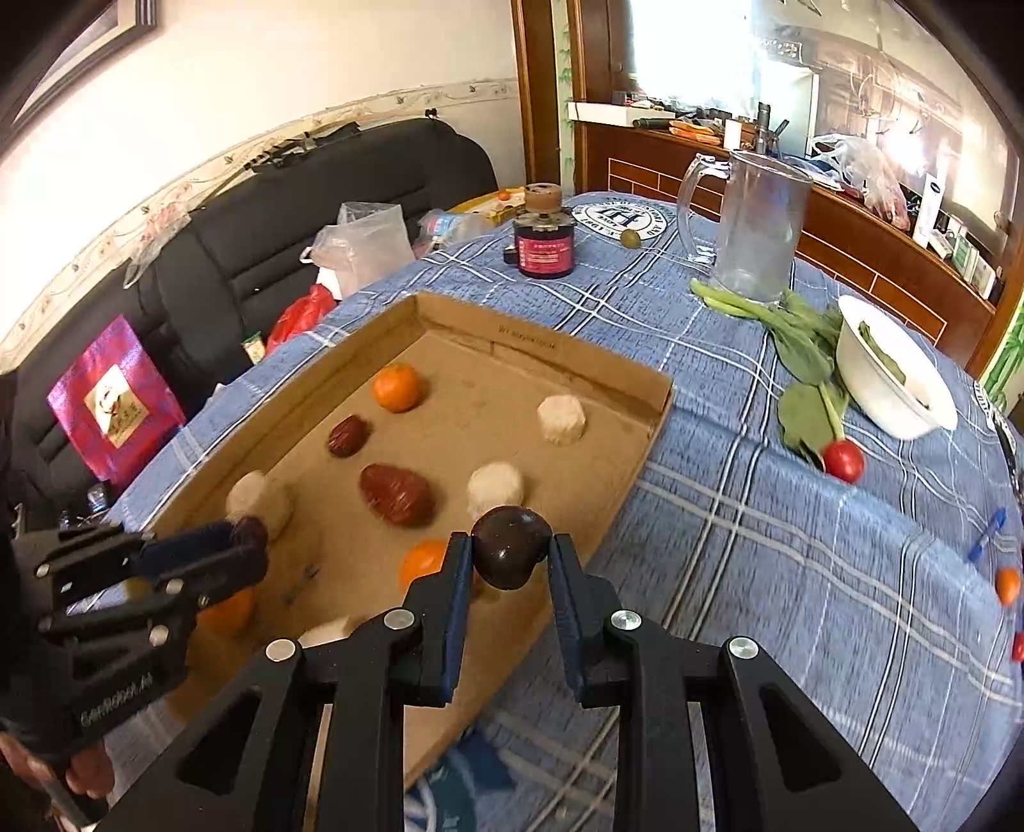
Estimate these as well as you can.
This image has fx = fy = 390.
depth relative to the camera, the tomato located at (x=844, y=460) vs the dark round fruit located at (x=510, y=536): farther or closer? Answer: farther
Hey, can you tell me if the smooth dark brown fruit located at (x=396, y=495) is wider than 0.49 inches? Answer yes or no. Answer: Yes.
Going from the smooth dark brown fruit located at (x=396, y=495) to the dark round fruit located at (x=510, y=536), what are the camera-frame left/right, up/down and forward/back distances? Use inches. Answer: 2.1 right, then 0.1 down, then 2.7 back
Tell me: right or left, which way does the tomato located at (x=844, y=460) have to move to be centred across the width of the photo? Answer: left
